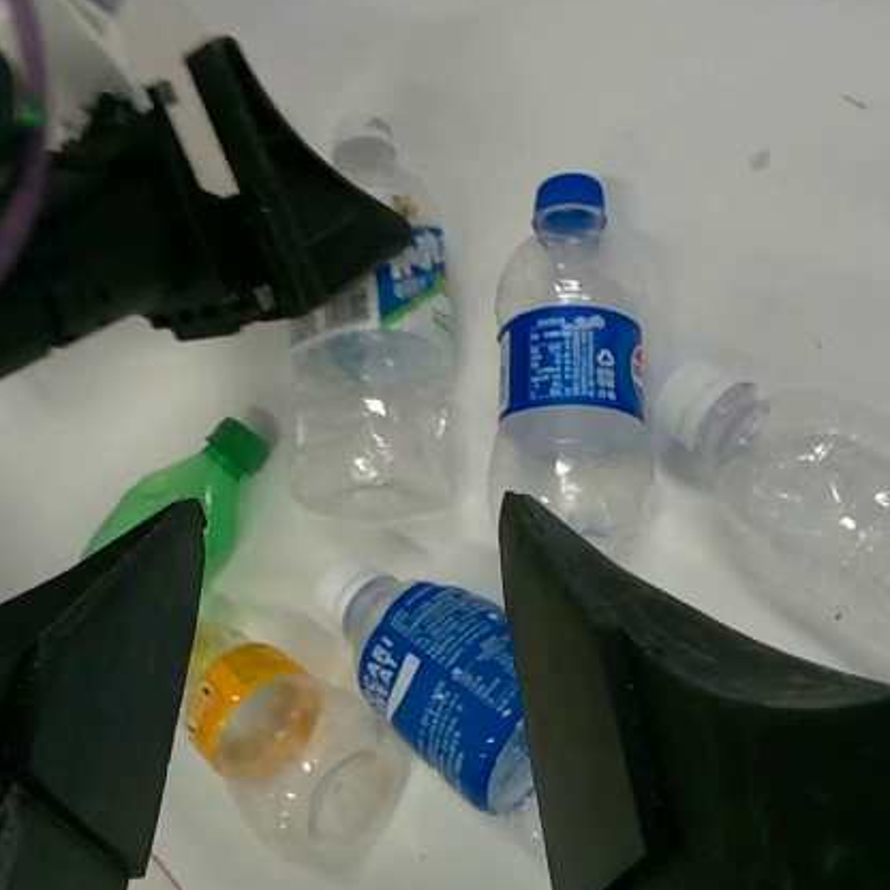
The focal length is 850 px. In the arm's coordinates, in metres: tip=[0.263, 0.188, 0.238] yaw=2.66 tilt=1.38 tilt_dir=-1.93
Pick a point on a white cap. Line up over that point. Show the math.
White cap: at (698, 384)
Spot straight below the gripper: (689, 677)
Gap right in the image ≈ 0.032 m
Gap up in the image ≈ 0.089 m
Image right, in the arm's axes = (cos(yaw), sin(yaw)) = (cos(2.66), sin(2.66)) = (-0.886, 0.463)
Image up, in the arm's axes = (-sin(yaw), cos(yaw)) = (-0.463, -0.886)
Move = gap right × image right + gap up × image up = 0.032 × (-0.886, 0.463) + 0.089 × (-0.463, -0.886) = (-0.070, -0.064) m
Target = tip + move = (0.263, 0.188) + (-0.070, -0.064) = (0.193, 0.124) m
Distance to move = √((-0.070)² + (-0.064)²) = 0.095 m
Lined up to begin with (within 0.02 m)? 0.095 ≥ 0.02, so no
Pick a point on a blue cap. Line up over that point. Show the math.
Blue cap: at (570, 191)
Spot straight below the gripper: (689, 677)
Gap right in the image ≈ -0.003 m
Gap up in the image ≈ 0.190 m
Image right, in the arm's axes = (cos(yaw), sin(yaw)) = (cos(2.66), sin(2.66)) = (-0.886, 0.463)
Image up, in the arm's axes = (-sin(yaw), cos(yaw)) = (-0.463, -0.886)
Move = gap right × image right + gap up × image up = -0.003 × (-0.886, 0.463) + 0.190 × (-0.463, -0.886) = (-0.085, -0.170) m
Target = tip + move = (0.263, 0.188) + (-0.085, -0.170) = (0.178, 0.018) m
Distance to move = √((-0.085)² + (-0.170)²) = 0.190 m
Lined up to begin with (within 0.02 m)? 0.190 ≥ 0.02, so no
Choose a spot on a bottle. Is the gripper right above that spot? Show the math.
Bottle: at (574, 448)
Spot straight below the gripper: (689, 677)
Gap right in the image ≈ -0.014 m
Gap up in the image ≈ 0.075 m
Image right, in the arm's axes = (cos(yaw), sin(yaw)) = (cos(2.66), sin(2.66)) = (-0.886, 0.463)
Image up, in the arm's axes = (-sin(yaw), cos(yaw)) = (-0.463, -0.886)
Move = gap right × image right + gap up × image up = -0.014 × (-0.886, 0.463) + 0.075 × (-0.463, -0.886) = (-0.022, -0.073) m
Target = tip + move = (0.263, 0.188) + (-0.022, -0.073) = (0.241, 0.115) m
Distance to move = √((-0.022)² + (-0.073)²) = 0.076 m
Lined up (within 0.02 m)? 0.076 ≥ 0.02, so no
